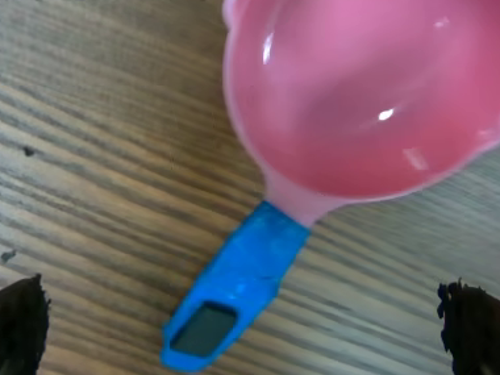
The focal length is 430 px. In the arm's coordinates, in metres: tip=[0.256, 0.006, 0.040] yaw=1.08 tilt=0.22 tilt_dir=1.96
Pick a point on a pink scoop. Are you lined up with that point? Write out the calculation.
Pink scoop: pixel (387, 21)
Where the gripper would land: (237, 242)
Error right in the image ≈ 0.043 m
Error up in the image ≈ 0.062 m
Image right, in the arm's axes = (cos(yaw), sin(yaw)) = (cos(1.08), sin(1.08)) = (0.471, 0.882)
Image up, in the arm's axes = (-sin(yaw), cos(yaw)) = (-0.882, 0.471)
Move = error right × image right + error up × image up = 0.043 × (0.471, 0.882) + 0.062 × (-0.882, 0.471) = (-0.034, 0.067) m
New position = tip + move = (0.256, 0.006) + (-0.034, 0.067) = (0.222, 0.073) m
Distance to move = √((-0.034)² + 0.067²) = 0.075 m
Lined up (within 0.02 m)? 0.075 ≥ 0.02, so no
